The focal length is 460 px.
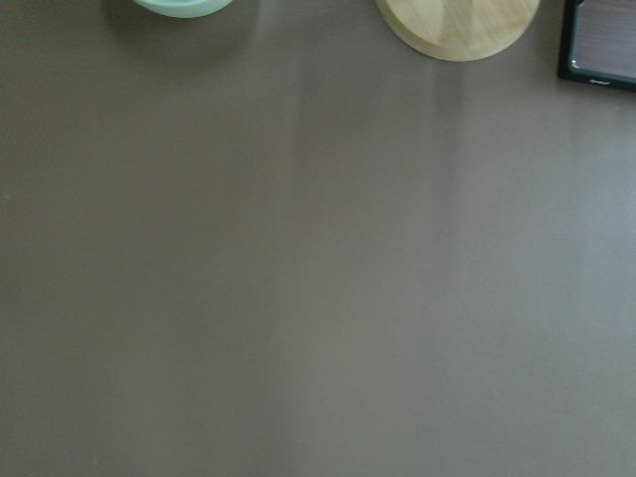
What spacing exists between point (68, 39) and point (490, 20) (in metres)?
0.347

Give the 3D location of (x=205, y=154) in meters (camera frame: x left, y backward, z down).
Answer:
(0.097, -0.390, -0.070)

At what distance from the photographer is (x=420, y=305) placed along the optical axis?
0.392 metres

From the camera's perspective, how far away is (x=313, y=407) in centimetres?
38.6

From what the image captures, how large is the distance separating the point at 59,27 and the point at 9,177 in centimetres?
13.2

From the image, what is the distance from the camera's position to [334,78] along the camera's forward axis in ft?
1.275

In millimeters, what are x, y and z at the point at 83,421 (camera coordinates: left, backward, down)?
(195, -380, 153)

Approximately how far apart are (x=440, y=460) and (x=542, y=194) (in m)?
0.244

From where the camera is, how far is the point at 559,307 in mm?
395

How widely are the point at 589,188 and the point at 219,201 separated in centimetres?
32.1

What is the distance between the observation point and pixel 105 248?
1.268 feet

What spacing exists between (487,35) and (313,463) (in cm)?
37.9

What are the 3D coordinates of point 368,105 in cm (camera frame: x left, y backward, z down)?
(-4.2, -39.3, -11.2)

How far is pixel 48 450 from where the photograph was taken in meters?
0.378

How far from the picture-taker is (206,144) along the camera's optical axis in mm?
390

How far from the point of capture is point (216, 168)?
1.281 feet

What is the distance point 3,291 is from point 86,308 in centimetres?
7.1

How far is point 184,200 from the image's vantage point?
0.389 metres
